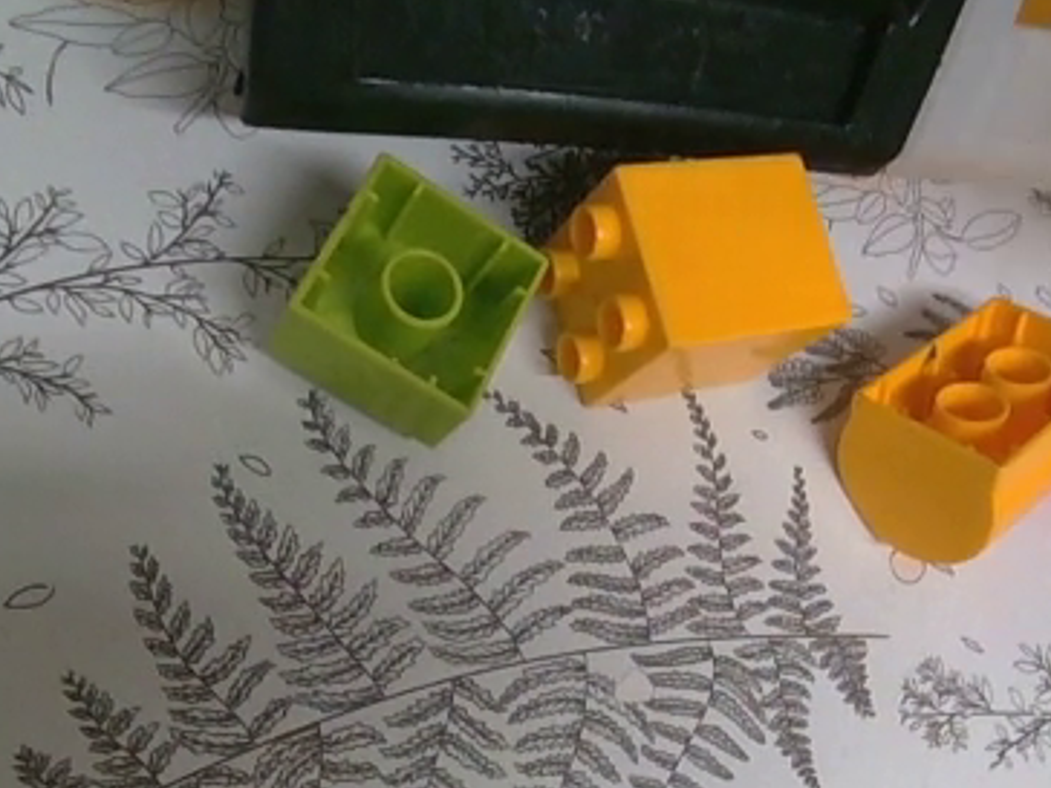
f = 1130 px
**Question:** To bring the orange-yellow square brick at (694, 275) horizontally closer to the lime green plastic brick at (399, 324), is moving it leftward in the image the wrong way?
**Answer:** no

**Question:** If someone looked at this image through the back of the sheet, on which side of the orange-yellow square brick at (694, 275) would they see the lime green plastic brick at (399, 324), left or right?
**Answer:** right

